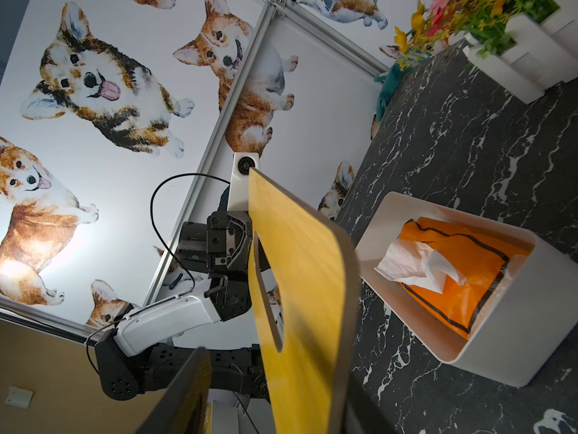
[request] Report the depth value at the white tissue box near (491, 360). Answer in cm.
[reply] Roughly 23.5 centimeters.
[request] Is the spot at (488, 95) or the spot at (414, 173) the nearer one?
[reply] The spot at (488, 95).
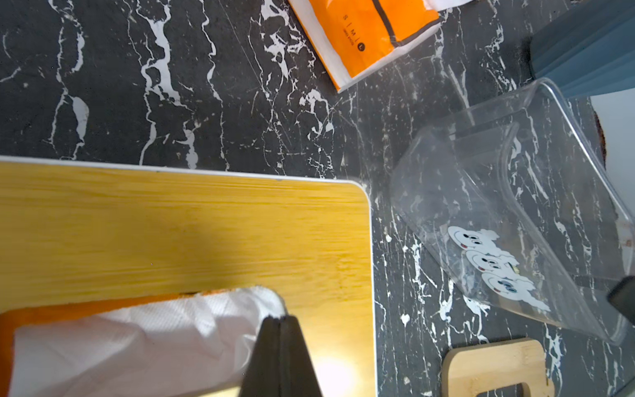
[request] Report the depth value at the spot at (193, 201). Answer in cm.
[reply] Roughly 10.7 centimeters.
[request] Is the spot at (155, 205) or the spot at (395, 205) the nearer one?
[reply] The spot at (155, 205).
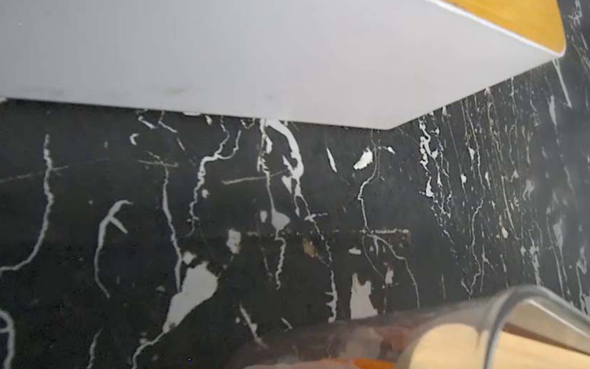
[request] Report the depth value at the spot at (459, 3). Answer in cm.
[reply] Roughly 12.7 centimeters.
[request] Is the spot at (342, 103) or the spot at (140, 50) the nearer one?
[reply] The spot at (140, 50).
